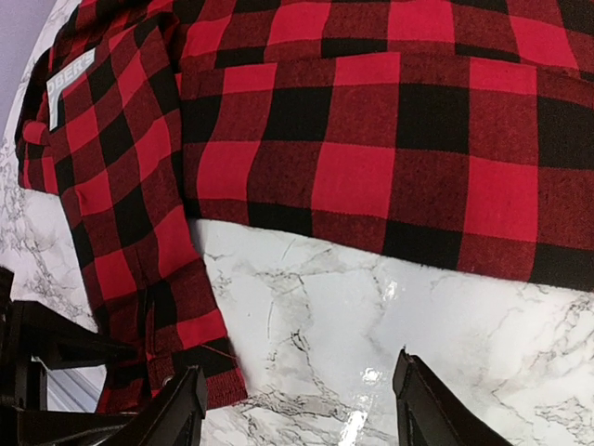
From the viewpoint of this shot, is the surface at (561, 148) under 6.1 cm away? Nope.
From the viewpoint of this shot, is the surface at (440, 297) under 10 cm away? Nope.
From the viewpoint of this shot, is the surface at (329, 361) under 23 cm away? Yep.
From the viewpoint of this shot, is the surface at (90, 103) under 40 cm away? Yep.
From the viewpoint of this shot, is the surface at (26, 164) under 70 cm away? Yep.
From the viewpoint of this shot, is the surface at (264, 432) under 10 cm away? Nope.
